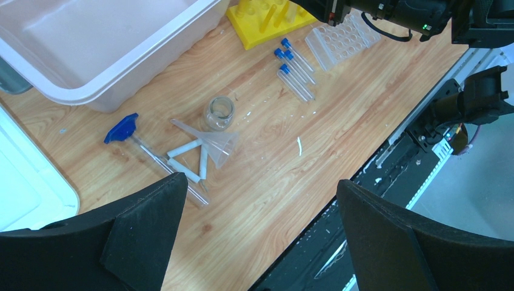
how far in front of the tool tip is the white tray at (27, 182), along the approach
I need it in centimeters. about 9.5 centimetres
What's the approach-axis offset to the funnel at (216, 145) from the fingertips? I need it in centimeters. about 18.1 centimetres
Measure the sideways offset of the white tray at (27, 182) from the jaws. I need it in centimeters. left by 30.7 centimetres
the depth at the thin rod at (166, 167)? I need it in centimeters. about 39.2 centimetres
